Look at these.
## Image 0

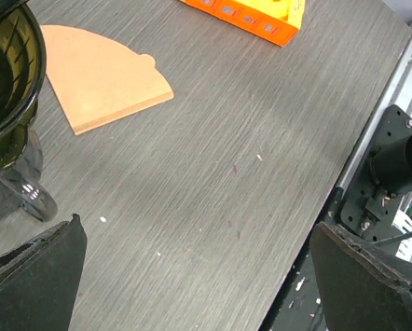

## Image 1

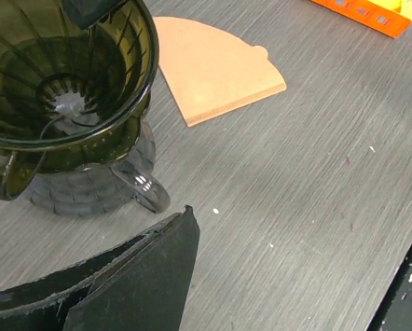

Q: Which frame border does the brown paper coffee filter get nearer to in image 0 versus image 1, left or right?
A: left
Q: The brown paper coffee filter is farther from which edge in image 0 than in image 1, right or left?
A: right
